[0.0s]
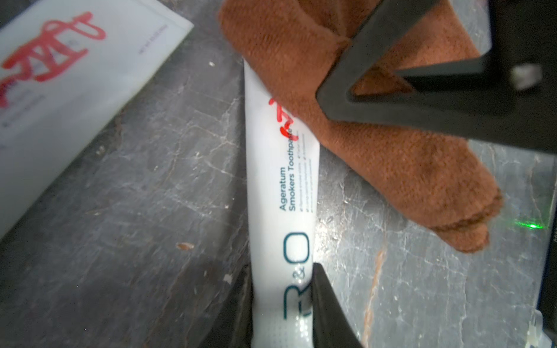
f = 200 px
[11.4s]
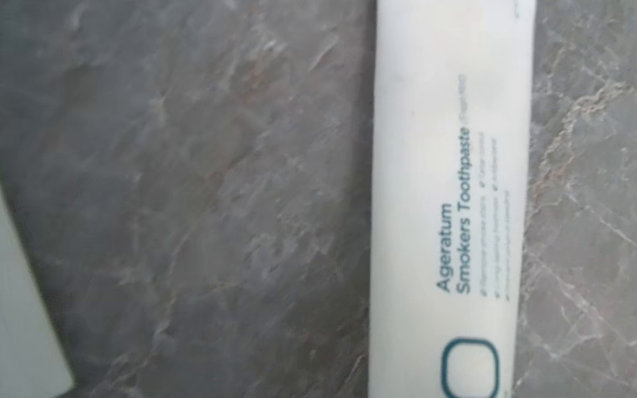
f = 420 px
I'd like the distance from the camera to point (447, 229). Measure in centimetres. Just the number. 8.5
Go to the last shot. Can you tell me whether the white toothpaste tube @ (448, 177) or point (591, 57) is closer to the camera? white toothpaste tube @ (448, 177)
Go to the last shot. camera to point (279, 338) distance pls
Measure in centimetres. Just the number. 9.5
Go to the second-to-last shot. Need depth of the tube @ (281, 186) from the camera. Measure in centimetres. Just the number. 8.9
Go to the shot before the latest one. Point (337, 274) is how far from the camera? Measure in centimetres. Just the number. 11.5
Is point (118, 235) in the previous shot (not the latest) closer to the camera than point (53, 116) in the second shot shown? Yes
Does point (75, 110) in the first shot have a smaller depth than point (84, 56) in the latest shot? Yes
